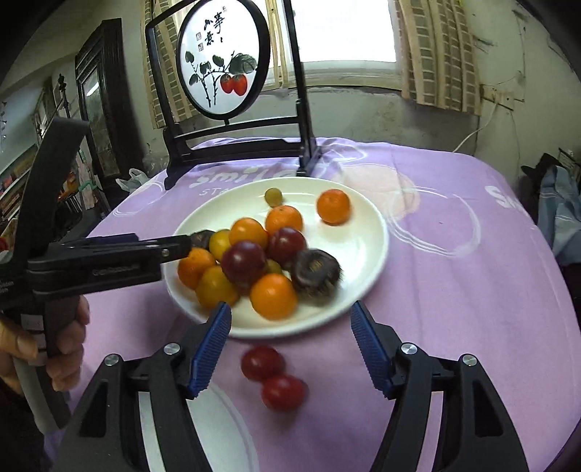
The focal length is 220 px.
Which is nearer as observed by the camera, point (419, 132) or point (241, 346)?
point (241, 346)

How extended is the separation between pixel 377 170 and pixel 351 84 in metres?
0.692

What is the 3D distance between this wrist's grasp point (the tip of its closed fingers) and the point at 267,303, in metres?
0.050

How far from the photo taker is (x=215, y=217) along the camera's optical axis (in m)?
0.311

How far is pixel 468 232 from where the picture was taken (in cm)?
22.9

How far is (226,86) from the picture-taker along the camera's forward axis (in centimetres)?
34.0

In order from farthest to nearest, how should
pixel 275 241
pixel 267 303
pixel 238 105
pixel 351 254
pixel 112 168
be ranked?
pixel 112 168, pixel 238 105, pixel 351 254, pixel 275 241, pixel 267 303

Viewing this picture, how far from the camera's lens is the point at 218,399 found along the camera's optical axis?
0.146 meters

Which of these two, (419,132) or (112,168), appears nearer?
(419,132)

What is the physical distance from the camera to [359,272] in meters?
0.210

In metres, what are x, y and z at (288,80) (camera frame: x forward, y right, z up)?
(0.807, -0.014, 0.756)

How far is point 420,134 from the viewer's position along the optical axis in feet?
2.603

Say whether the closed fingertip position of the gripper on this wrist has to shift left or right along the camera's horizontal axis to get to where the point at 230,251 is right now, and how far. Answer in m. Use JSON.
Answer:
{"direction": "left", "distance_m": 0.051}

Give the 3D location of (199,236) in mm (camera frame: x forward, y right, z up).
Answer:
(257, -112, 13)

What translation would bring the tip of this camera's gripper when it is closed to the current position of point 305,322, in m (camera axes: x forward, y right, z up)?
(0.025, 0.009, -0.018)

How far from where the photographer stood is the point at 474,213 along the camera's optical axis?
0.823ft

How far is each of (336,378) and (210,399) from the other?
4.17 inches

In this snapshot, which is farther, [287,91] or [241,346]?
[287,91]

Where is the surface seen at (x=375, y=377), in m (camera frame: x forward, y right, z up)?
(0.075, 0.034, -0.053)

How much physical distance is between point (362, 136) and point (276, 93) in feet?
1.483

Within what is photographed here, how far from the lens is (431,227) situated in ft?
0.814

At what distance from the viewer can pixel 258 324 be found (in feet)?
0.612

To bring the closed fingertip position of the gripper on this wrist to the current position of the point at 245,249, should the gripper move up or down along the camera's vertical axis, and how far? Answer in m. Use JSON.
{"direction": "up", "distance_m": 0.034}

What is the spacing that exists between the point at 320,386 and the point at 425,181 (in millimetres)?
348

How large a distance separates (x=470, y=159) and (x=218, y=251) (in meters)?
0.557

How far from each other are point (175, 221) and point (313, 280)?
0.942 feet

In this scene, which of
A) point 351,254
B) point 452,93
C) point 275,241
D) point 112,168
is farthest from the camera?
point 112,168
